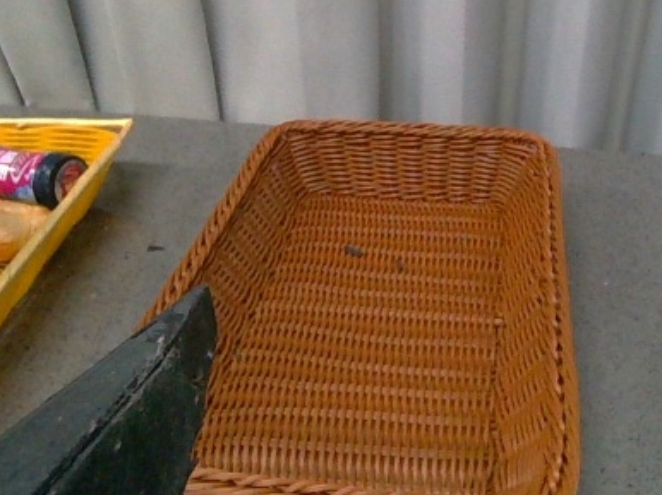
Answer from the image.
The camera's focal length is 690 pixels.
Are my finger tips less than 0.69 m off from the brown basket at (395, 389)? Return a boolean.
true
